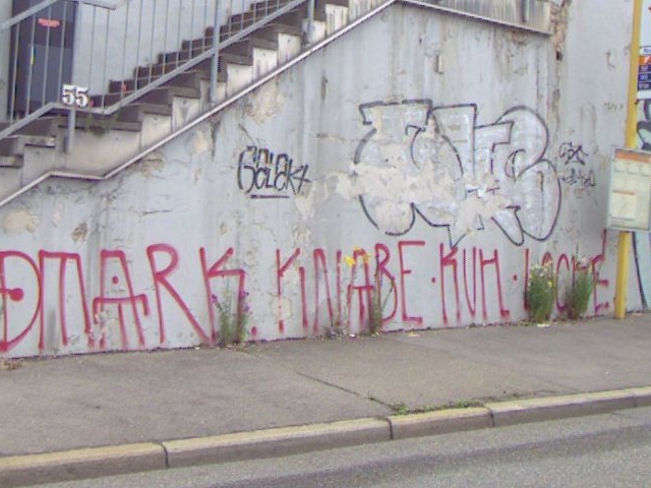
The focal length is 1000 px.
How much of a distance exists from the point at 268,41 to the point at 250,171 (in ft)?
3.87

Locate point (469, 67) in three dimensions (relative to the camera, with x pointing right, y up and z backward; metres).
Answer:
(1.47, 1.79, -10.89)

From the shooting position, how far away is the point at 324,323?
31.2ft

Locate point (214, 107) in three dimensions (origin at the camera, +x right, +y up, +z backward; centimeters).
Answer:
(-99, 116, -881)

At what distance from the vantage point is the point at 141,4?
10.1 m

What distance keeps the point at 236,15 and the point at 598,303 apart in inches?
211

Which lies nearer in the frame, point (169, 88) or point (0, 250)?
point (0, 250)

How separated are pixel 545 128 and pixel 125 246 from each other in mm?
5441

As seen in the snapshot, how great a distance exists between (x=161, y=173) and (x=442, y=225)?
131 inches

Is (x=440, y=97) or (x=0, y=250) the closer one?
(x=0, y=250)

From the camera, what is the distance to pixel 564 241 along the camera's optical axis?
38.7 feet

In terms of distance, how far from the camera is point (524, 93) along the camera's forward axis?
11447 mm

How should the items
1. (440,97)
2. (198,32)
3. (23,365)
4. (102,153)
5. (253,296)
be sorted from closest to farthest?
(23,365), (102,153), (253,296), (198,32), (440,97)

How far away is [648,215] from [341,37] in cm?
505

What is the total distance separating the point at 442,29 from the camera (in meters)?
10.7

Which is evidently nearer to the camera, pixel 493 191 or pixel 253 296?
pixel 253 296

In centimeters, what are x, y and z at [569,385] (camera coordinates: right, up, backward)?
(177, -101, -795)

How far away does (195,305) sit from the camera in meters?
8.66

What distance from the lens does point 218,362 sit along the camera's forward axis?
7.79 metres

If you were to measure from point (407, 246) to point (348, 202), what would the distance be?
83 cm

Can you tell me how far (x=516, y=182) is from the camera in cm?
1132

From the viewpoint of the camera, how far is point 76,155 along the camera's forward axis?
7927 mm

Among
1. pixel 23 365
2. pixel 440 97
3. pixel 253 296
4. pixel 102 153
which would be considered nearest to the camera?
pixel 23 365
